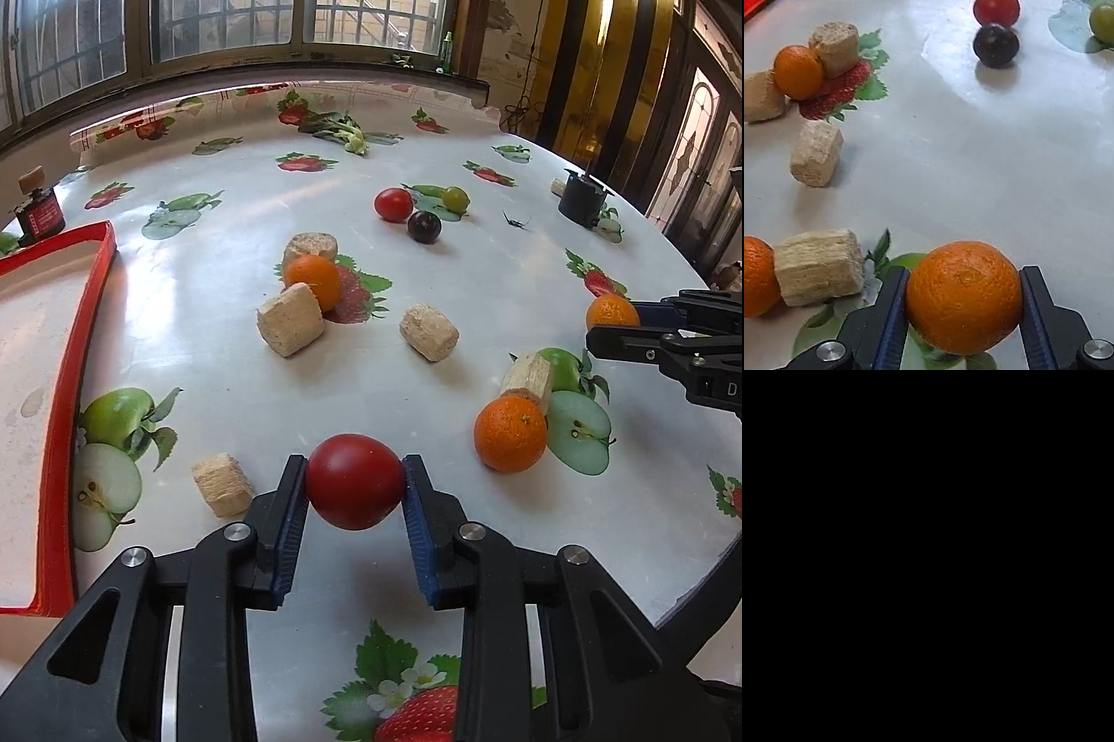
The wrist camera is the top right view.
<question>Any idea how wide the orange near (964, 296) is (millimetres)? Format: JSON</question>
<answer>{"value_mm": 33}</answer>
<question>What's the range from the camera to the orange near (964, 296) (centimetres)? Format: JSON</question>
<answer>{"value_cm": 9.9}</answer>
